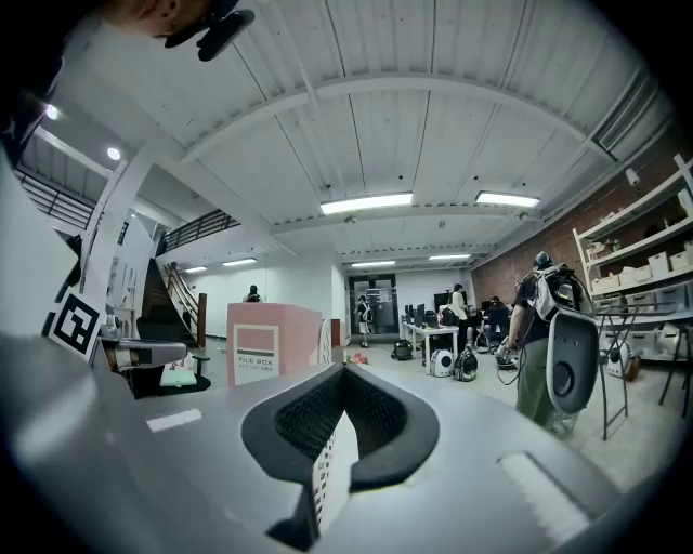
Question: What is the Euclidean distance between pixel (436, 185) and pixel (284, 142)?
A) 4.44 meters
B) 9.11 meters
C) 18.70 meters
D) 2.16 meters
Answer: D) 2.16 meters

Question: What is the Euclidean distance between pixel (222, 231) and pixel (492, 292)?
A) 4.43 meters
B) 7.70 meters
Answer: B) 7.70 meters

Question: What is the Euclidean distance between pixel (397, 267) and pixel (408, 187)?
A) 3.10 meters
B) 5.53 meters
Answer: A) 3.10 meters

